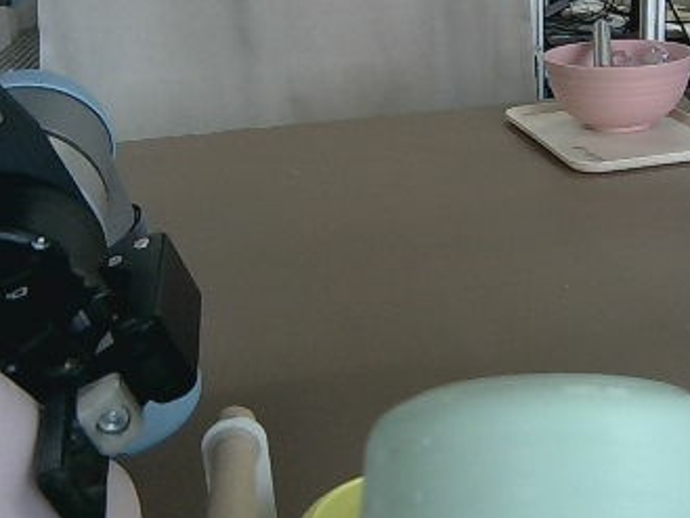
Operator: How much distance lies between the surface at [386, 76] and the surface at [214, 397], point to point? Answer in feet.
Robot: Around 4.6 feet.
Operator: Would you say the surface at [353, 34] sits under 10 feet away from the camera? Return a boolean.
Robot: True
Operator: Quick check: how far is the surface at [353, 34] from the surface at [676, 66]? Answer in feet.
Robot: Around 3.0 feet.
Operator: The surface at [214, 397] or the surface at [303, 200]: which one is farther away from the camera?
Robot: The surface at [303, 200].
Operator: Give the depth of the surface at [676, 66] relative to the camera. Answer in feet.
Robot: Around 3.8 feet.
